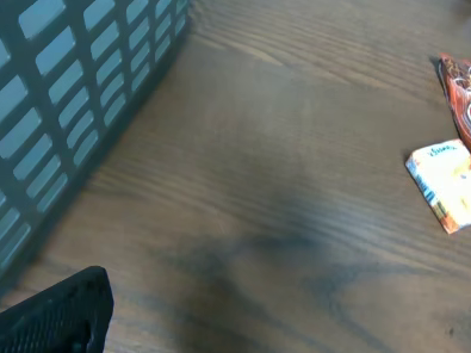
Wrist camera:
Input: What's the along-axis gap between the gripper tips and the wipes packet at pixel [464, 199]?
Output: Approximately 203 millimetres.
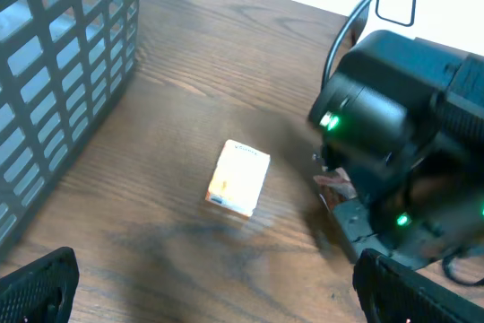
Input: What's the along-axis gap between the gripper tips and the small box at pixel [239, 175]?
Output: Approximately 203 millimetres.
